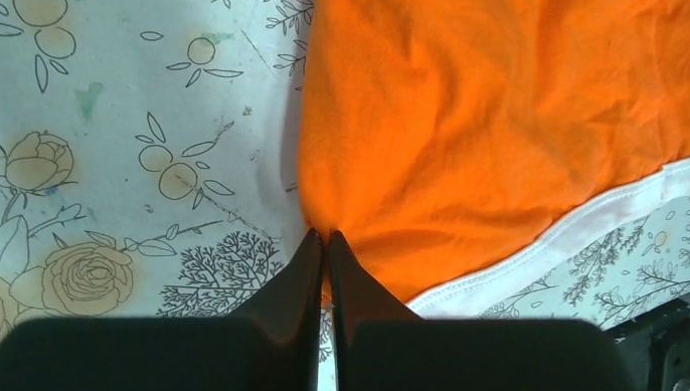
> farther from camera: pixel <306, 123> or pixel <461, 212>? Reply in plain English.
For pixel <306, 123> versus pixel <461, 212>, the deeper object is pixel <461, 212>.
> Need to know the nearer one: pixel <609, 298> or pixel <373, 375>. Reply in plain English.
Between pixel <609, 298> and pixel <373, 375>, the one closer to the camera is pixel <373, 375>.
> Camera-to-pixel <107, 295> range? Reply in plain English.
The distance between the lens and pixel <107, 295> is 14 centimetres.
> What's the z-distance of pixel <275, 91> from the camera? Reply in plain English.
The camera sees pixel <275, 91> at a depth of 14 centimetres.
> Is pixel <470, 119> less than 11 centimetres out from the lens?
no
